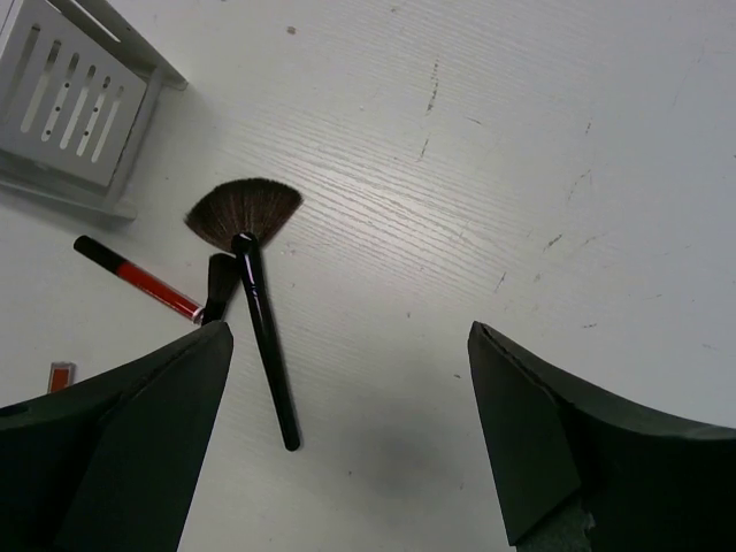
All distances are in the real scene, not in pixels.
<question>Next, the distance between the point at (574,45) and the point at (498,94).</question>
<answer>roughly 60 mm</answer>
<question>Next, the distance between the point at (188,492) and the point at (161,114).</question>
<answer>roughly 290 mm</answer>
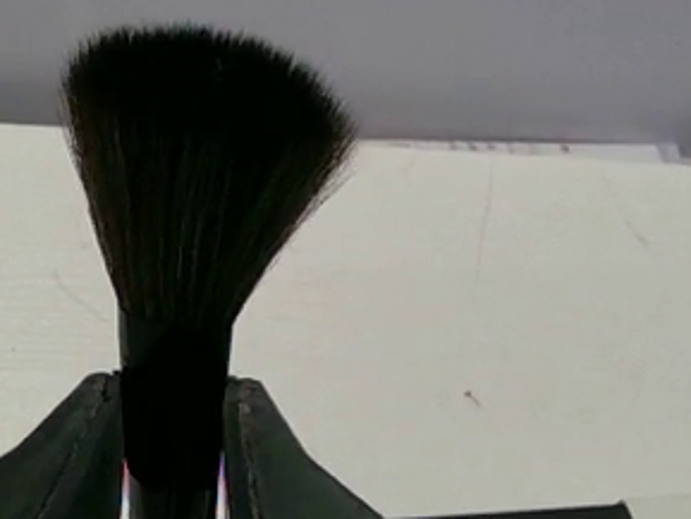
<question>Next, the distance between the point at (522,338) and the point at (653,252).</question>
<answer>roughly 121 mm</answer>
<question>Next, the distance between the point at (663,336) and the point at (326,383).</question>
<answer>roughly 196 mm</answer>
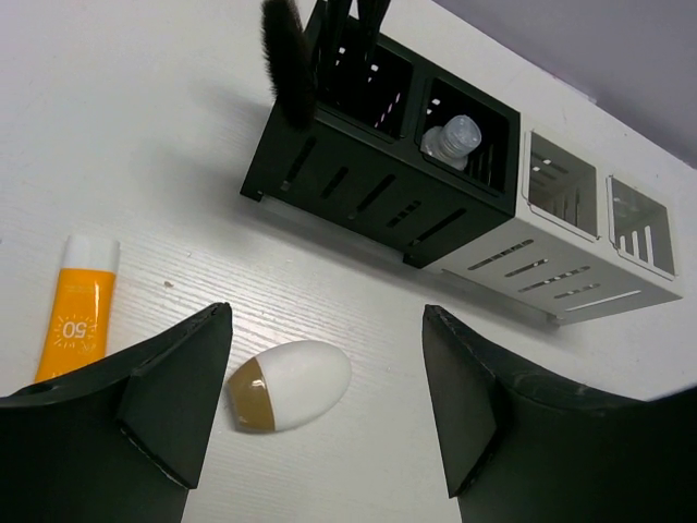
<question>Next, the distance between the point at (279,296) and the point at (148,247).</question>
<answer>roughly 111 mm</answer>
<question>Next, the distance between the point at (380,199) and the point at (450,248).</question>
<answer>roughly 88 mm</answer>
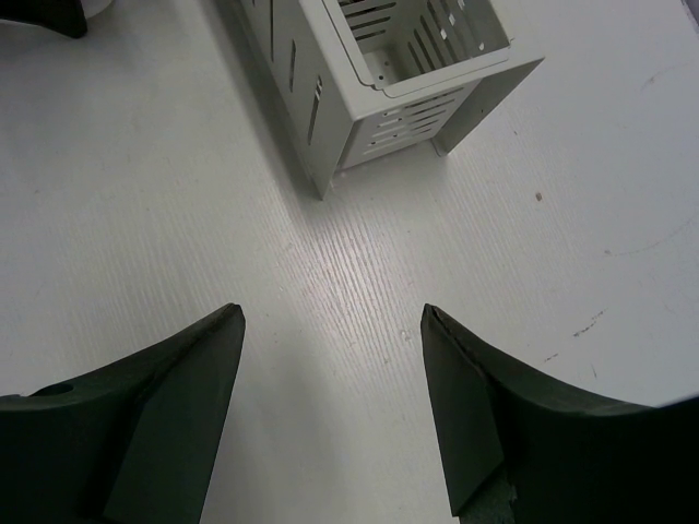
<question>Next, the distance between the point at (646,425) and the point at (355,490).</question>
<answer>roughly 286 mm</answer>
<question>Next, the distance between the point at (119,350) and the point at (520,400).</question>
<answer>roughly 278 mm</answer>
